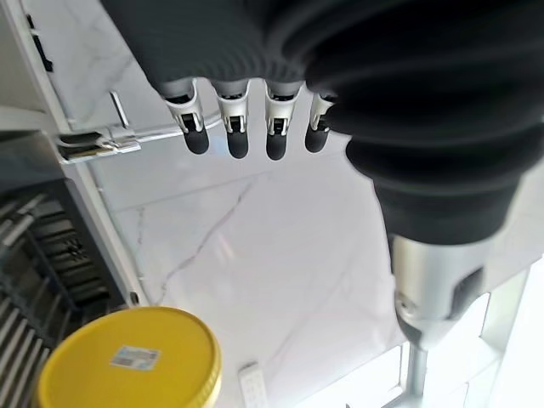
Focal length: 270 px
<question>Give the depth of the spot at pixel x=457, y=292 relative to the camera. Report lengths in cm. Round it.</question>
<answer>approximately 7 cm</answer>
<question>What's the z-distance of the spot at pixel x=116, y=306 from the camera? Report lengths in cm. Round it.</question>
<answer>approximately 42 cm</answer>
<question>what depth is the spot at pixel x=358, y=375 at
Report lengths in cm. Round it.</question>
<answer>approximately 108 cm</answer>
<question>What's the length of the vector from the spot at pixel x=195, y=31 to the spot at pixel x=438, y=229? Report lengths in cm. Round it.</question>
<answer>approximately 7 cm</answer>
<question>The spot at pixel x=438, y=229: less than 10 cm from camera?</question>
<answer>yes</answer>
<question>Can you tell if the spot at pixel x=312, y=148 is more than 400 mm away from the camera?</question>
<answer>no</answer>
